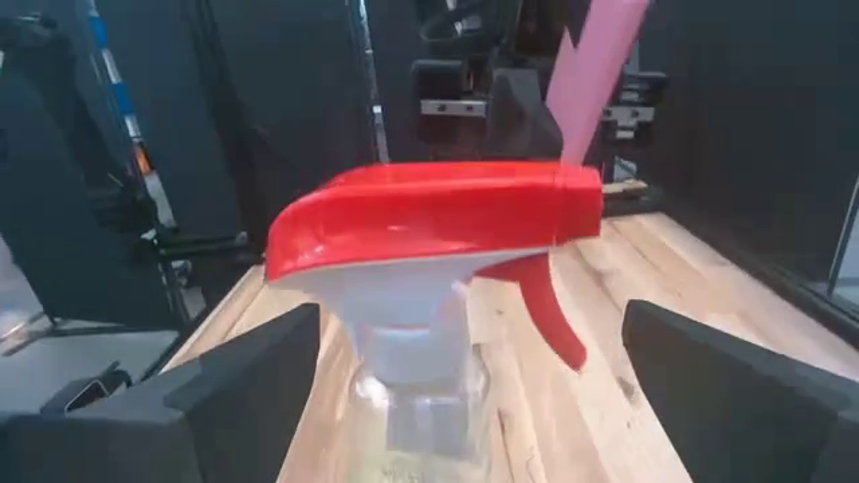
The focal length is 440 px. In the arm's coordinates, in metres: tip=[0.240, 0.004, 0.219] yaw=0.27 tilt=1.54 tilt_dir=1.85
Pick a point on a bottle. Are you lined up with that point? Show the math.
Bottle: at (383, 242)
Spot straight below the gripper: (473, 318)
Error right in the picture ≈ -0.020 m
Error up in the picture ≈ 0.004 m
Picture right, in the arm's axes = (cos(yaw), sin(yaw)) = (cos(0.27), sin(0.27)) = (0.964, 0.267)
Picture up, in the arm's axes = (-sin(yaw), cos(yaw)) = (-0.267, 0.964)
Move = error right · picture right + error up · picture up = -0.020 · (0.964, 0.267) + 0.004 · (-0.267, 0.964) = (-0.020, -0.001) m
New position = tip + move = (0.240, 0.004) + (-0.020, -0.001) = (0.220, 0.003) m
Length of the move = √((-0.020)² + (-0.001)²) = 0.02002 m
Lined up (within 0.02 m)? 0.02002 ≥ 0.02, so no
